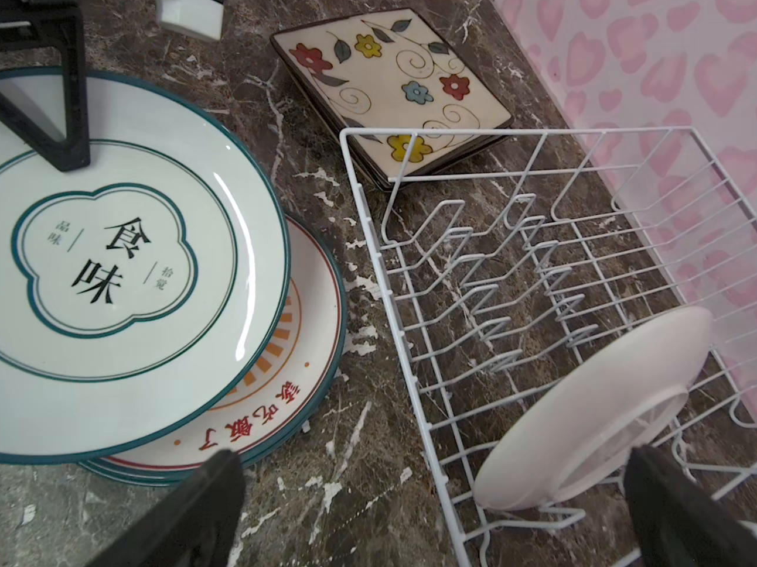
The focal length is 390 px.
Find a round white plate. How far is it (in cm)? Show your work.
Position in the image: (618, 398)
Endpoints: (490, 508), (712, 320)
Span in the image = √((712 - 490)² + (508 - 320)²) = 291 px
Real span ≈ 17.4 cm
Distance = focal length · real span / span in the image = 390 · 17.4 / 291 = 23.3 cm
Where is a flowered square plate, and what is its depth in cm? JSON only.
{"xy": [379, 72], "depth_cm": 46.1}
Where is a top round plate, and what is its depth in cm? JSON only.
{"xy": [79, 303], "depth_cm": 22.2}
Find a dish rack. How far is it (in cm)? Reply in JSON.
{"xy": [594, 227], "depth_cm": 51.7}
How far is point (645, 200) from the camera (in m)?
0.56
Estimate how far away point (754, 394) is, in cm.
48.2
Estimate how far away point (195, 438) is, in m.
0.26
